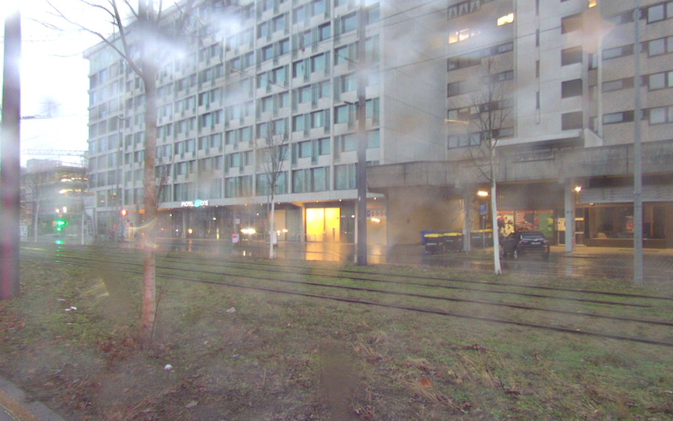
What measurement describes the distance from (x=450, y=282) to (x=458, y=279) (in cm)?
95

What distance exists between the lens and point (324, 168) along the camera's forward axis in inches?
1792

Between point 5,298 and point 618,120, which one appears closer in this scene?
point 5,298

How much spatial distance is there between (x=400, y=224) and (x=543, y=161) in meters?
14.2

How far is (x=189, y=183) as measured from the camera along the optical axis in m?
60.4

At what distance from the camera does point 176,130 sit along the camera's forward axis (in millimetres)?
62661

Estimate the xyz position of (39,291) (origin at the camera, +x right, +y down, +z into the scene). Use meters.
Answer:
(-6.48, 1.71, 9.73)

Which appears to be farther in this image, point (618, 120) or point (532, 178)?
point (618, 120)

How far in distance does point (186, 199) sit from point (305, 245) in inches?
912

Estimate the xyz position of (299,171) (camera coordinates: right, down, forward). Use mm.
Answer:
(-3880, -3929, 48111)

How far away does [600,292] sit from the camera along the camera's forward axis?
10.1m

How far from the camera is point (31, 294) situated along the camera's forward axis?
8.98 meters

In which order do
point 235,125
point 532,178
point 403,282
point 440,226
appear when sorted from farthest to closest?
point 235,125, point 440,226, point 532,178, point 403,282

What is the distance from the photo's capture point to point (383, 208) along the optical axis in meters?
43.7

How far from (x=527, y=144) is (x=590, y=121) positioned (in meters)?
7.49

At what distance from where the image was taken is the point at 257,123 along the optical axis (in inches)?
2048

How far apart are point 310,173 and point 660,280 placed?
1435 inches

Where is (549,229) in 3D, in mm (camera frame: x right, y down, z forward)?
(17124, 1531, 37847)

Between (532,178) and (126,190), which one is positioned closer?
(532,178)

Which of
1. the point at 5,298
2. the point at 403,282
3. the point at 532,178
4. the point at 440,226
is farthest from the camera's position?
the point at 440,226

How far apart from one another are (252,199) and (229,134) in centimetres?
978

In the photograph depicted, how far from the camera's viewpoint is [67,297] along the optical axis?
8.73 meters

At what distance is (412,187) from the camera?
42355mm
